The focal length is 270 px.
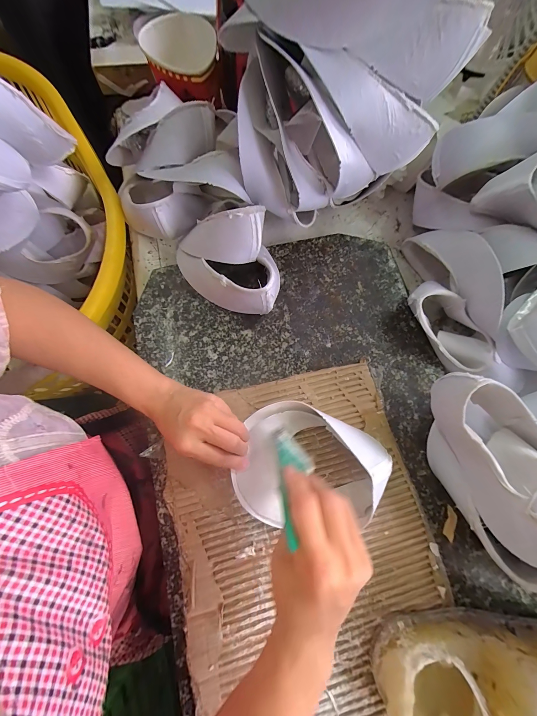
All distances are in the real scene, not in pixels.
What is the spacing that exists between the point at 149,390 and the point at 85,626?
0.184 meters

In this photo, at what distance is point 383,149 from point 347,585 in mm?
383

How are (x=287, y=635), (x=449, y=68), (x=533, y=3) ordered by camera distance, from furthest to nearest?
(x=533, y=3)
(x=449, y=68)
(x=287, y=635)

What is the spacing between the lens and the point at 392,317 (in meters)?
0.368

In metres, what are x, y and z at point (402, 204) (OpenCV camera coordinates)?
(0.228, -0.261, 0.451)

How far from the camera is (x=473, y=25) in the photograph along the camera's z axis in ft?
0.749

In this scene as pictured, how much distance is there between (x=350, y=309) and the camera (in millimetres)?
368

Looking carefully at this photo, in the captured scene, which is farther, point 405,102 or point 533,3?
point 533,3

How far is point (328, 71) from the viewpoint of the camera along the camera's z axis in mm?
246

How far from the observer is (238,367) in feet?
1.119

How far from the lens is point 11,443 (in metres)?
0.191

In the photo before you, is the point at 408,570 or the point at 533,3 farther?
the point at 533,3

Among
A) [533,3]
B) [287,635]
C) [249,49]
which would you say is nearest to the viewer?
[287,635]

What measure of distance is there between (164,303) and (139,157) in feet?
0.823

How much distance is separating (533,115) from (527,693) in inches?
22.27

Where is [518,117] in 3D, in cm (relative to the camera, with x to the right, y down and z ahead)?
(30.0, -28.8, 31.8)

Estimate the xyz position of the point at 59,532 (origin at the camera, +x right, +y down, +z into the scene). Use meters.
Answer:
(-0.151, 0.126, 0.191)

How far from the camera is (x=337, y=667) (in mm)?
258

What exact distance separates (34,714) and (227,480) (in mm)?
188

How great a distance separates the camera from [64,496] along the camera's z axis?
199mm

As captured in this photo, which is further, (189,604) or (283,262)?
(283,262)

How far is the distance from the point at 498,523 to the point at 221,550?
277 mm

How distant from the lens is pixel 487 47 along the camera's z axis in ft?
1.610
